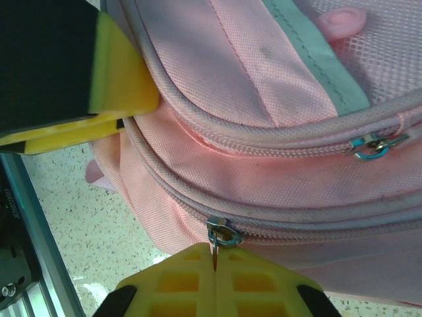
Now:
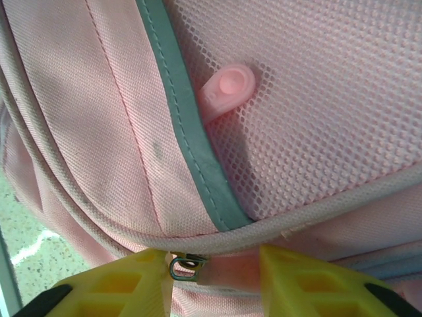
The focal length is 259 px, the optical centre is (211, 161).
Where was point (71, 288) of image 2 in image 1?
on the gripper
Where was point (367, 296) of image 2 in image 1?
on the gripper
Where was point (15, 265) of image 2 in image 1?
out of view
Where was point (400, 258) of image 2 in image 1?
out of view
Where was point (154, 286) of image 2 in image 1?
on the gripper
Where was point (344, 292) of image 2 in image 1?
on the gripper
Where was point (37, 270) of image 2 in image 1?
out of view
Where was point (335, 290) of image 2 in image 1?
on the gripper
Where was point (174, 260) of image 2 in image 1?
on the gripper
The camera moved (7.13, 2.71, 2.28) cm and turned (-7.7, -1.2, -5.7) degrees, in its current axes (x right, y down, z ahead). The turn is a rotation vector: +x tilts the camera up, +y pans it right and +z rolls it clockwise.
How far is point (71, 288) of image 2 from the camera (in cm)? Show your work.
Match in image 1: it moves with the camera, so can't triangulate
Estimated depth ≈ 6.2 cm
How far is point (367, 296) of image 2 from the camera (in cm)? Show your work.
Match in image 1: it moves with the camera, so can't triangulate
Estimated depth ≈ 5.7 cm
